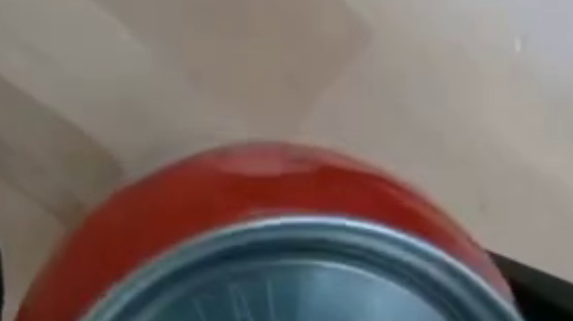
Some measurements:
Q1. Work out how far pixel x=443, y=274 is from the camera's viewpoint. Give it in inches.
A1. Depth: 2.7 in.

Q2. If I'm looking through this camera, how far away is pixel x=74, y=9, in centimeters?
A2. 17.4 cm.

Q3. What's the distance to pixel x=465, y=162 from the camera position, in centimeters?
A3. 19.6 cm.

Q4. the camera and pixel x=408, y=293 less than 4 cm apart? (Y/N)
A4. N

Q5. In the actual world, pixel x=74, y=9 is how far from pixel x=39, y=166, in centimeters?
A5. 4.4 cm or so.

